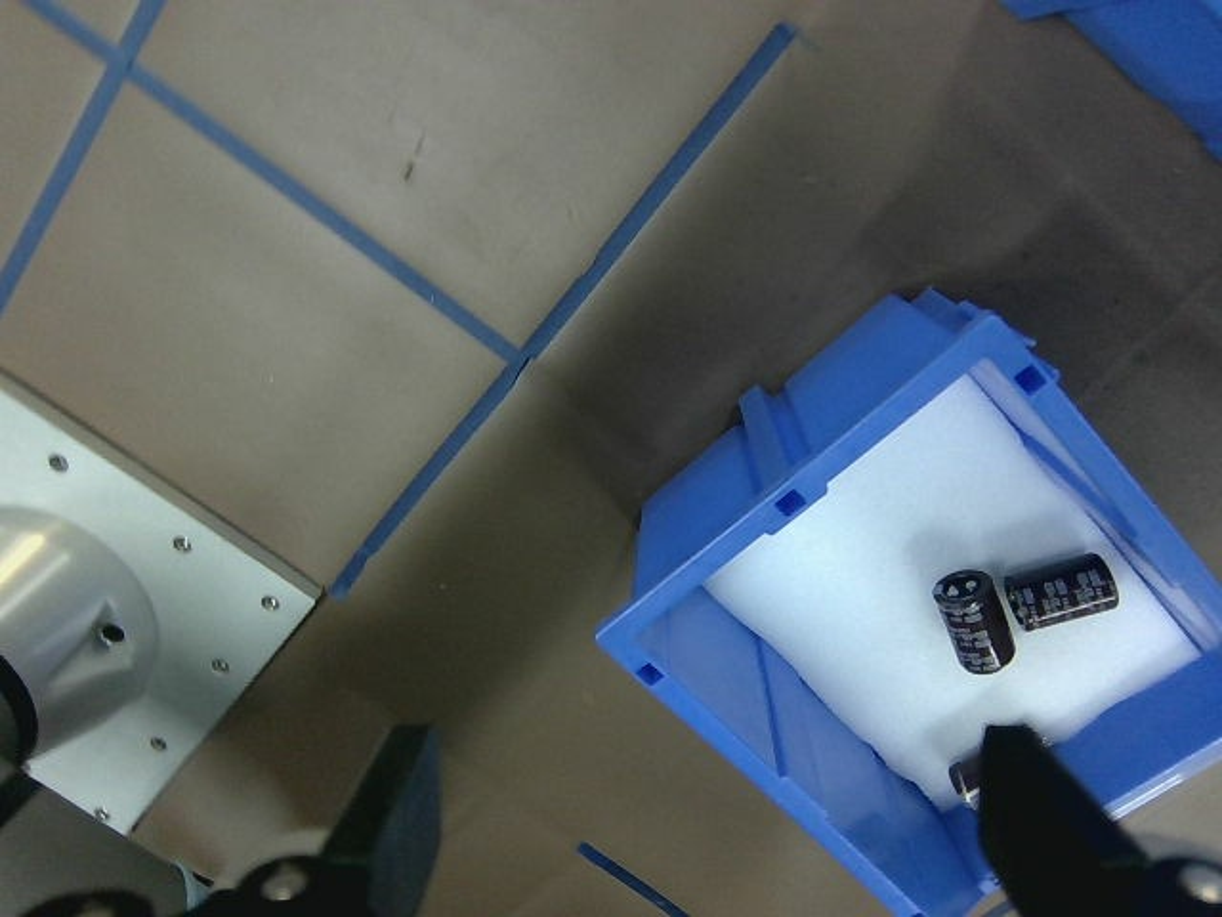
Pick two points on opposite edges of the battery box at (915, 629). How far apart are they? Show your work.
Real span ≈ 19.7 cm
Edges: (739, 768), (1124, 466)
Apparent span = √((1124 − 739)² + (768 − 466)²) = 489 px
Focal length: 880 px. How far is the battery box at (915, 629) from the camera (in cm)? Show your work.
Depth = focal length × real span / apparent span = 880 × 19.7 / 489 = 35.5 cm
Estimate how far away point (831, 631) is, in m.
0.49
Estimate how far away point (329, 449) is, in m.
0.49
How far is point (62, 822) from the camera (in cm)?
40.0
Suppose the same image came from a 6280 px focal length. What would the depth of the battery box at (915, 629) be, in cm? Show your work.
Depth = focal length × real span / apparent span = 6280 × 19.7 / 489 = 253.0 cm
